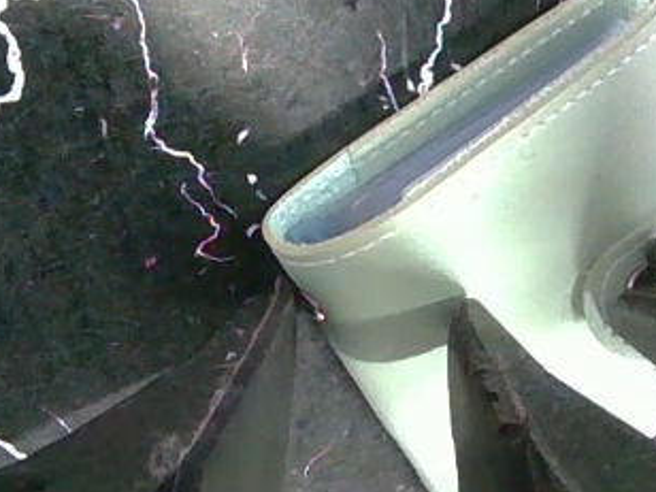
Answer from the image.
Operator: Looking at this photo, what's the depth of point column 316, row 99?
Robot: 5.4 inches
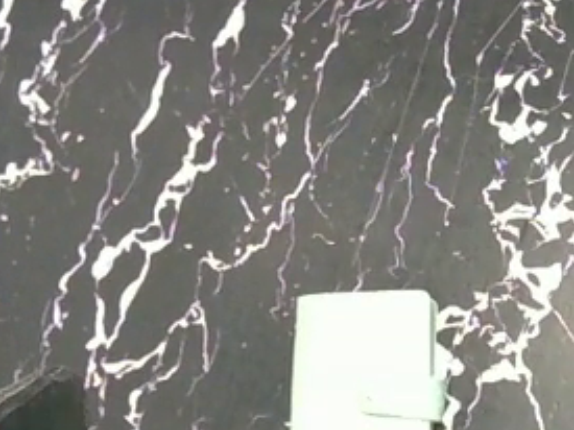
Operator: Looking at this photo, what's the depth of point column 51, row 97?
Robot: 24.1 inches
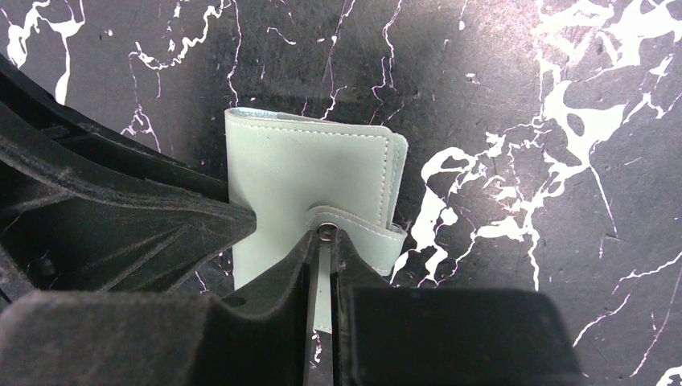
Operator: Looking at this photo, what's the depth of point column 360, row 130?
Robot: 5.3 inches
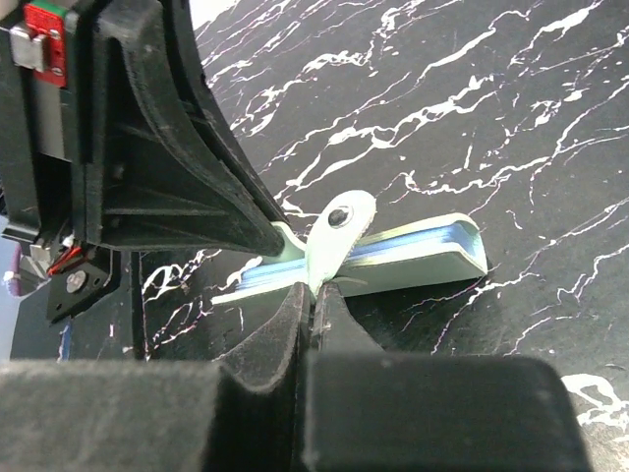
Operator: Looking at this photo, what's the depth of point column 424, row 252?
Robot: 6.2 inches
